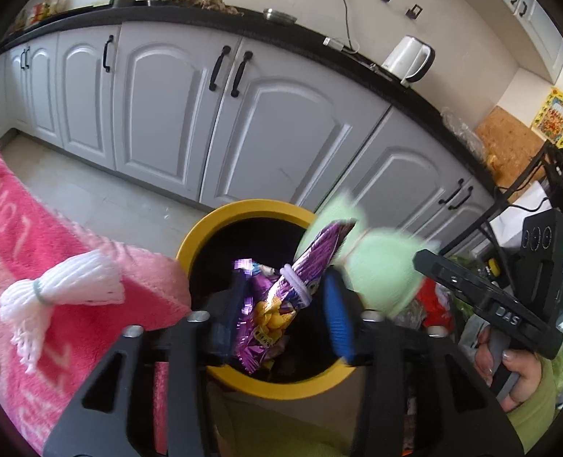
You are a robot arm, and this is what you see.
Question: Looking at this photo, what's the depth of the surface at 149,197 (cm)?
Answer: 82.3 centimeters.

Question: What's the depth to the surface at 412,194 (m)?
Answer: 0.635 meters.

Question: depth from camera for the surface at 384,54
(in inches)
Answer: 27.9 inches.

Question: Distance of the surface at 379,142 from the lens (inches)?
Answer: 20.7 inches.

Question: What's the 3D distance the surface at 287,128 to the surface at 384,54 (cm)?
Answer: 71.8 centimeters.

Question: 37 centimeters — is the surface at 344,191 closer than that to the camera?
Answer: Nope.

